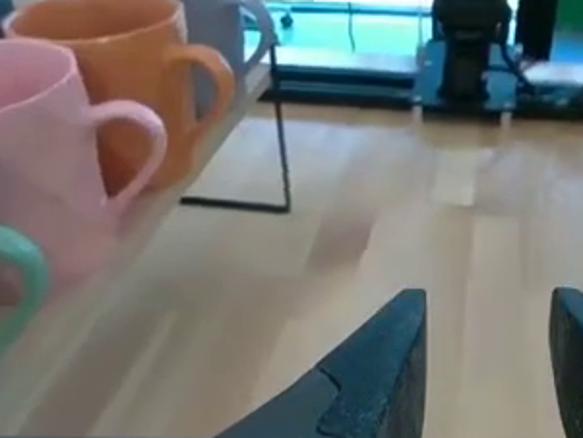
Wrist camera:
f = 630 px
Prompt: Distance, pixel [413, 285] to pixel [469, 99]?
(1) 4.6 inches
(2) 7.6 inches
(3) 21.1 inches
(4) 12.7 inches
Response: 4

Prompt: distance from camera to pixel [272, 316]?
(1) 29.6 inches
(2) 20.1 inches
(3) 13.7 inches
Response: 2

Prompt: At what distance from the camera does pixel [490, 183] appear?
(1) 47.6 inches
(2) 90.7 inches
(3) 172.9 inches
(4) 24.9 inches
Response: 4

